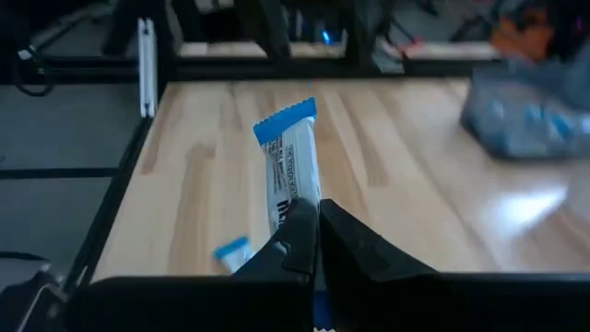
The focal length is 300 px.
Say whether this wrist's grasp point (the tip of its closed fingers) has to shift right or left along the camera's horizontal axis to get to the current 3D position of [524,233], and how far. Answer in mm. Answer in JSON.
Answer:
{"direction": "right", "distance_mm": 243}

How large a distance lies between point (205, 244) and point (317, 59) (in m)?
0.43

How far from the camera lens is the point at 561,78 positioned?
49.3 cm

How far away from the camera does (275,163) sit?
125 millimetres

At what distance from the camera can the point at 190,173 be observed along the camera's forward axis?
0.37 m

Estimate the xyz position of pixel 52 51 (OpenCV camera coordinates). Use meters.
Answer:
(-0.425, -0.200, 0.526)

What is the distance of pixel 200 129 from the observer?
0.44 metres

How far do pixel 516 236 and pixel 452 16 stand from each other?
4155mm

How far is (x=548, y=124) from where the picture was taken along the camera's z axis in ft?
1.35

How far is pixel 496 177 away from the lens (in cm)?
39.1

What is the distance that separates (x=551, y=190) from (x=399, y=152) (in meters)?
0.19

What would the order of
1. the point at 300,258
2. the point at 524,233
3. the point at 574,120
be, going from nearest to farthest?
the point at 300,258 < the point at 524,233 < the point at 574,120

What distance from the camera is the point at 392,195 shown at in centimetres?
35.8

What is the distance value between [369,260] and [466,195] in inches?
14.14

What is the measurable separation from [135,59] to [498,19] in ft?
10.42

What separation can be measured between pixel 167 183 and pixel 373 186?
0.25 m

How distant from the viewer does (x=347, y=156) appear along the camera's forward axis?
1.340 feet

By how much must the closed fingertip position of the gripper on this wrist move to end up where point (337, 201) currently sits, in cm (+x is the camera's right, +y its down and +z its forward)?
(4.1, 2.4, 23.8)

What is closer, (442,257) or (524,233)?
(442,257)

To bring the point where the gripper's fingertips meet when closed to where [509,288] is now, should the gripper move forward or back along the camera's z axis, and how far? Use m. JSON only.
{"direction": "back", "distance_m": 0.074}

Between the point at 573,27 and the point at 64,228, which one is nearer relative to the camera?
the point at 64,228

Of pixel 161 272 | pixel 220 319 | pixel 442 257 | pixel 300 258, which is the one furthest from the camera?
pixel 442 257

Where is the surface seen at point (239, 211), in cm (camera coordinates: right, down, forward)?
(-5.8, 5.2, 32.7)

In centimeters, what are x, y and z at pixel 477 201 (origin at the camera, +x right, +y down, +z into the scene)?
(22.1, 4.5, 35.7)

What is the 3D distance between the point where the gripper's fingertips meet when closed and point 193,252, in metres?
0.22

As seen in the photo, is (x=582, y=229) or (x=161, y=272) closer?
(x=161, y=272)

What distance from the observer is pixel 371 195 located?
14.07 inches
